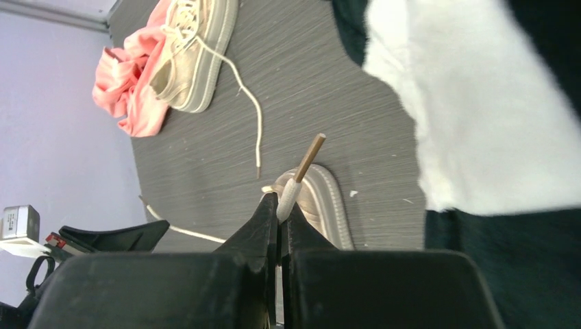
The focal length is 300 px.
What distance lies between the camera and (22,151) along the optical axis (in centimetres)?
63.5

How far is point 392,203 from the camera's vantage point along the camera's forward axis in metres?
0.325

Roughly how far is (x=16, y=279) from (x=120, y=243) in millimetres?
434

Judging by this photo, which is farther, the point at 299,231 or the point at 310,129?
the point at 310,129

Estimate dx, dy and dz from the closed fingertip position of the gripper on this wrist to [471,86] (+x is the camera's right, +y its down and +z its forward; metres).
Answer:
(0.088, -0.055, -0.015)

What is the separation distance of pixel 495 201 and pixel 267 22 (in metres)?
0.363

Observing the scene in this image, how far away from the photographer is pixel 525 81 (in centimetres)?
11.4

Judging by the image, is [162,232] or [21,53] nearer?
[162,232]

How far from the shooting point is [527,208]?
140 mm

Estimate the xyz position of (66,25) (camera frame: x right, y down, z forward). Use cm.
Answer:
(-54.6, -35.5, 72.7)

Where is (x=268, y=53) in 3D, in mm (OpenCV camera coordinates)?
(-25, -160, 413)

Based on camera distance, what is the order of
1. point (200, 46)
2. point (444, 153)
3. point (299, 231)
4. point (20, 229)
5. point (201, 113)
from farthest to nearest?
point (201, 113) → point (200, 46) → point (20, 229) → point (444, 153) → point (299, 231)

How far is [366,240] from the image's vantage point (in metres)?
0.352

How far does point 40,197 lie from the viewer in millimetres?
645

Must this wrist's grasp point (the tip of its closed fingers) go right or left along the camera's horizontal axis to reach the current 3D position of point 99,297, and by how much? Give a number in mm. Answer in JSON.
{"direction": "left", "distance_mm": 17}

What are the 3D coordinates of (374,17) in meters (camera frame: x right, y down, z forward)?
(0.052, -0.089, 0.175)

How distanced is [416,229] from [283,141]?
0.204 meters

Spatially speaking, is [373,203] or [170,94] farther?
[170,94]

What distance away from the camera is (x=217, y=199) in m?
0.534

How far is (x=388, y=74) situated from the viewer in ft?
0.744

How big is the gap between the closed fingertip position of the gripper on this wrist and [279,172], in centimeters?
27.9

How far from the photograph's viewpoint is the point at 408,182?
0.312 meters

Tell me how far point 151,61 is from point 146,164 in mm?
268

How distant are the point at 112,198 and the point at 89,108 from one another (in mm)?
232

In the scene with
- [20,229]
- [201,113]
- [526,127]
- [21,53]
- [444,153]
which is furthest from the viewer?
[21,53]

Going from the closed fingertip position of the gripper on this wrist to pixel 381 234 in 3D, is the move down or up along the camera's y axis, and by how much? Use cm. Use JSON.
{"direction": "down", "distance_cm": 5.7}

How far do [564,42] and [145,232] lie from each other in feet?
1.382
